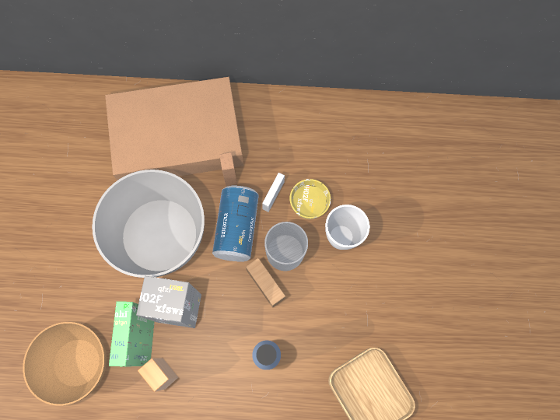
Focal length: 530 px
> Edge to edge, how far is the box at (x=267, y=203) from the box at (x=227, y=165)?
~6.4 centimetres
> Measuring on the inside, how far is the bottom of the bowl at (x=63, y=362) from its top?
~5.8 centimetres
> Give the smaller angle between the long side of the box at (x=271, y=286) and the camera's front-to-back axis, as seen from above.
~39°
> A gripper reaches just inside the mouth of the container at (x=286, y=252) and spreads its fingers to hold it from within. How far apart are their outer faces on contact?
~6.7 centimetres
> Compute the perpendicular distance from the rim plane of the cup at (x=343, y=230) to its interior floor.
~8.1 centimetres
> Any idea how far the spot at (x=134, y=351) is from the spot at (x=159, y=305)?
~8.2 centimetres
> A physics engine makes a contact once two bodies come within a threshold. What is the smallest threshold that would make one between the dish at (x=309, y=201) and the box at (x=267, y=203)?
~2.1 centimetres
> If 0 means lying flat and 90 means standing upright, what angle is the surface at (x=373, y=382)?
~0°
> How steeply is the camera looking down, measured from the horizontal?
~74°
